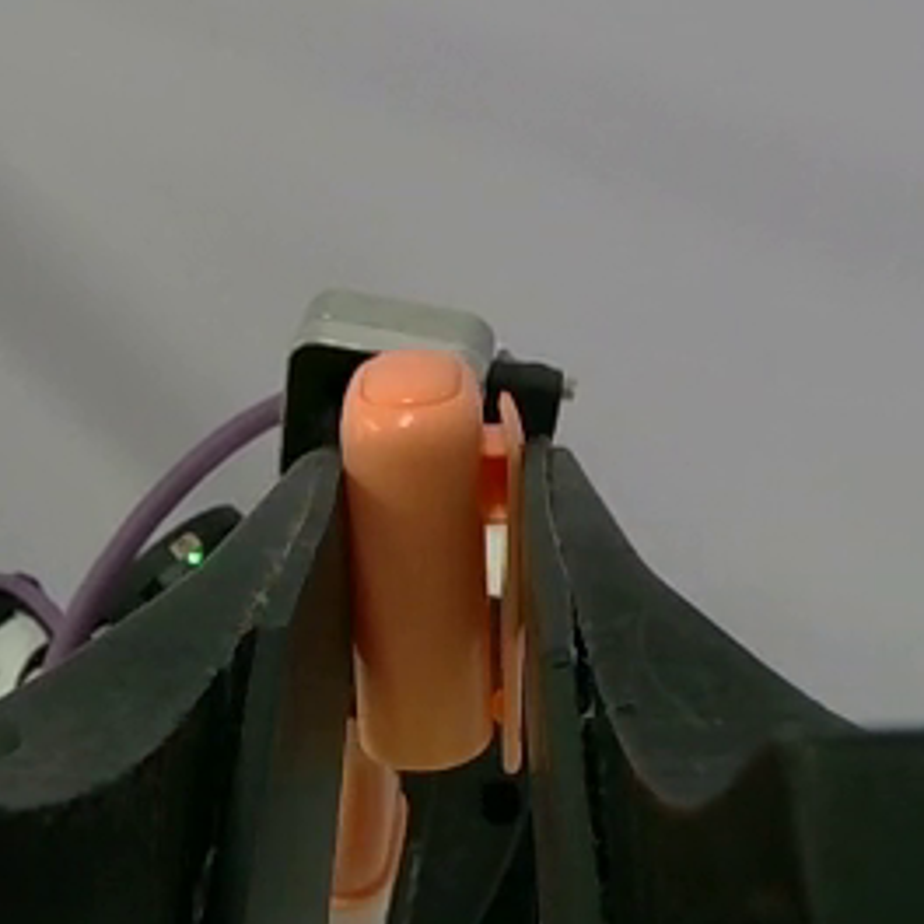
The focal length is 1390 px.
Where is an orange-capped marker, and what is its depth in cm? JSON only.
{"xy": [418, 400], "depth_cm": 14.0}
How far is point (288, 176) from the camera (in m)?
0.727
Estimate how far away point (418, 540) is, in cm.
14.2
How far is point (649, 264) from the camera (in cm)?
70.9
